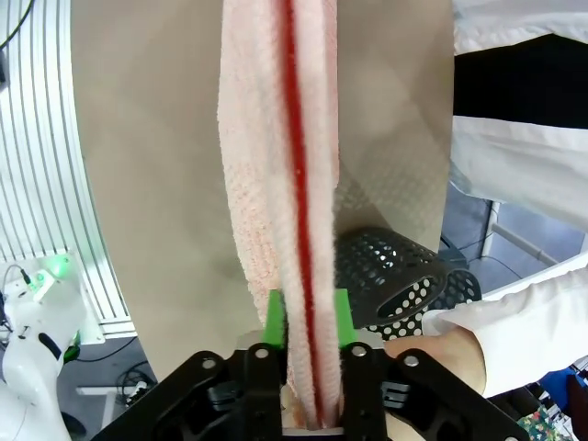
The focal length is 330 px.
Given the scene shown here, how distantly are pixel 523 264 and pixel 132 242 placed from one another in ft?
6.899

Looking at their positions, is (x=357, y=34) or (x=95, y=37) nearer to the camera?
(x=95, y=37)

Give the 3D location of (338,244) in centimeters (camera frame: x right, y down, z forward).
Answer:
(7.0, 3.1, 54.0)

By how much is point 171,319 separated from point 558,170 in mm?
654

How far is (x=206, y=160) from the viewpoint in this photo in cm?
45.0

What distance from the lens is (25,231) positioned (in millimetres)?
526

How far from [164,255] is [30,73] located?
0.441m

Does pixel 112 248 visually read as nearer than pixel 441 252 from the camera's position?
Yes

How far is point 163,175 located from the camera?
442 millimetres

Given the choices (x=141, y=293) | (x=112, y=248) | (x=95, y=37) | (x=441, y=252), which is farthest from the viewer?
(x=441, y=252)

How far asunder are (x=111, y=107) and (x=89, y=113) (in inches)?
1.38

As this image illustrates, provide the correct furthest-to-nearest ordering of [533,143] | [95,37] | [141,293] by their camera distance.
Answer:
[141,293] > [533,143] > [95,37]

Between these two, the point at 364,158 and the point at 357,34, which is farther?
the point at 364,158

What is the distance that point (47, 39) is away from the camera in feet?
1.342

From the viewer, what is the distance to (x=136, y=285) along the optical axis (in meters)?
0.496

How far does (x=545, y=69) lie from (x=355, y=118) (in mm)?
298

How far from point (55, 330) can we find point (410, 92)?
75.7 cm

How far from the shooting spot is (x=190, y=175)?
45.3cm

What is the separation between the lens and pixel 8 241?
520 mm

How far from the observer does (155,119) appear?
1.342ft

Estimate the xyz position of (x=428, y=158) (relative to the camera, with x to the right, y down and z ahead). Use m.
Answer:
(0.230, -0.117, 0.536)

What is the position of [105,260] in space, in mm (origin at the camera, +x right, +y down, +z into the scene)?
(-390, 71, 600)

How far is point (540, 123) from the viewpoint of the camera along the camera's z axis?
13.90 inches
